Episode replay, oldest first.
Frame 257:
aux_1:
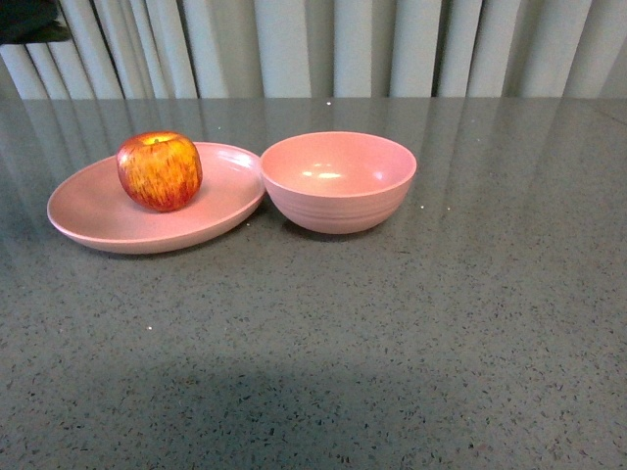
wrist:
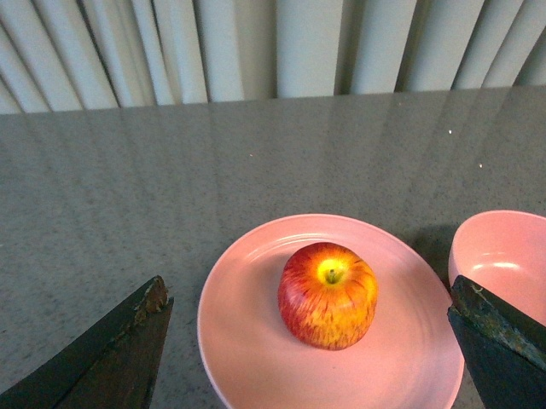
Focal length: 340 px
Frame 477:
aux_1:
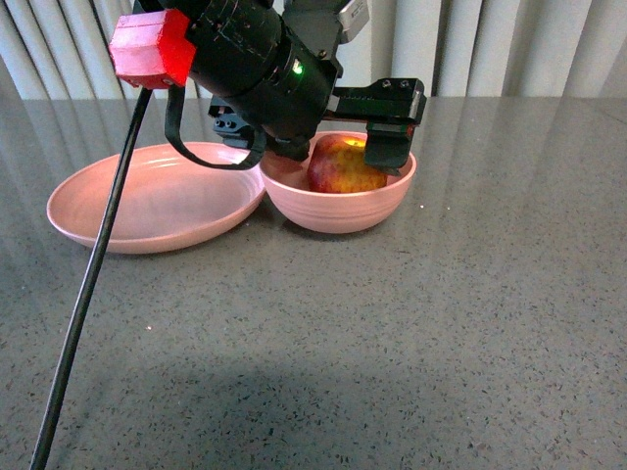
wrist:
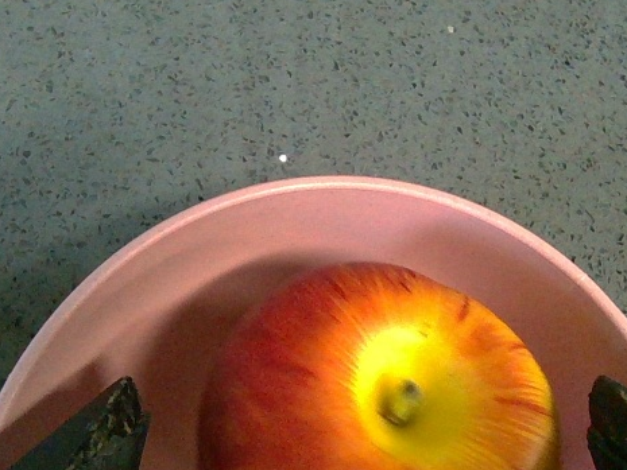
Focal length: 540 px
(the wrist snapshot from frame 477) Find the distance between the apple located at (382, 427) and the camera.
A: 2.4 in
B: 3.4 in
B
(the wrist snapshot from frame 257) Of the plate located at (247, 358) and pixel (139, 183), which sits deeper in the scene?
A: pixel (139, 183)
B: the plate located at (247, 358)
A
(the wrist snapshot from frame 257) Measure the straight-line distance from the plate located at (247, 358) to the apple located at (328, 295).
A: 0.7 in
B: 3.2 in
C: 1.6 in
B
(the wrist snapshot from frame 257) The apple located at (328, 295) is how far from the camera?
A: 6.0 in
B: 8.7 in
B
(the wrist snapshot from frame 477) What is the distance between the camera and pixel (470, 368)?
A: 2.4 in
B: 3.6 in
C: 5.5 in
B
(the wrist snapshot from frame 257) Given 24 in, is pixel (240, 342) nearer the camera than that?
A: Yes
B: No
A
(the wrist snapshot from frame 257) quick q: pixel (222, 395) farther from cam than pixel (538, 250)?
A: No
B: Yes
A
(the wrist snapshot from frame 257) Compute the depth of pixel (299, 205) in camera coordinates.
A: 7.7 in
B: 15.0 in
B
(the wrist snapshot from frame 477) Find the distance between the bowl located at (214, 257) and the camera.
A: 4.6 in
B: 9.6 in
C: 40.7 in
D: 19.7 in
A
